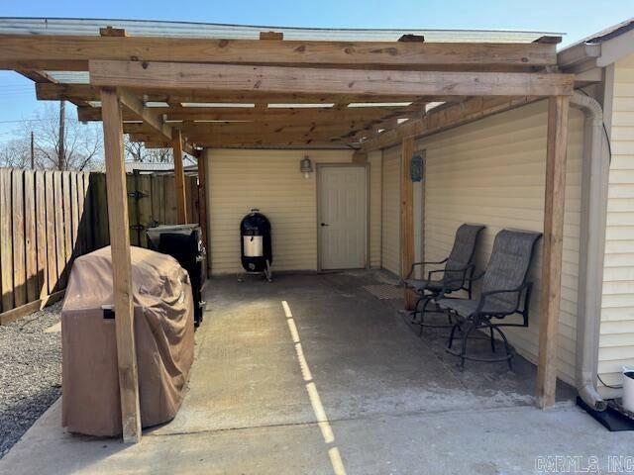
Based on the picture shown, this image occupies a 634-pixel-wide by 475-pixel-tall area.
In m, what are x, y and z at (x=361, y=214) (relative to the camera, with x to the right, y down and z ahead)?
(0.80, -0.42, 8.16)

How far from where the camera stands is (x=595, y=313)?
9.77 feet

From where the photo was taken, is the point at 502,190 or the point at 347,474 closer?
the point at 347,474

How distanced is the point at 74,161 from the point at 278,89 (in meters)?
23.3

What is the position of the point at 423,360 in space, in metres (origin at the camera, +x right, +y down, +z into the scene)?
(0.90, 1.04, 3.80)

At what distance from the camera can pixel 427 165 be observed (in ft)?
19.7

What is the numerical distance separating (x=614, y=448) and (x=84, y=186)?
21.9 feet

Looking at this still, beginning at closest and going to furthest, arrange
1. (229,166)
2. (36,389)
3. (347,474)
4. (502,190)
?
(347,474) → (36,389) → (502,190) → (229,166)

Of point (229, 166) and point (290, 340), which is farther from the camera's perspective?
point (229, 166)

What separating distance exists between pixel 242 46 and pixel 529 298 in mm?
2900

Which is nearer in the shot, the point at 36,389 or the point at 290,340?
the point at 36,389

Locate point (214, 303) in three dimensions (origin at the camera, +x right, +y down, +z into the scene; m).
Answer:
(-1.35, 0.87, 5.90)

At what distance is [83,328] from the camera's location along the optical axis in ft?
8.47

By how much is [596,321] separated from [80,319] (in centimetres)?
324

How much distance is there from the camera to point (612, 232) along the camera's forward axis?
116 inches

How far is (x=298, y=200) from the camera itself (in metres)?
7.89

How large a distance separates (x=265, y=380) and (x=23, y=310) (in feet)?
10.9

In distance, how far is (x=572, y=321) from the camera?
10.4 ft

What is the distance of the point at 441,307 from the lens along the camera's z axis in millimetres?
4285

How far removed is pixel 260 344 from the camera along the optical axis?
4.23 m

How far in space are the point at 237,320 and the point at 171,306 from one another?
2075mm

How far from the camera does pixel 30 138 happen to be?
66.6 ft

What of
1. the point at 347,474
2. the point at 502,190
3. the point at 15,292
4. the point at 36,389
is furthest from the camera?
the point at 15,292
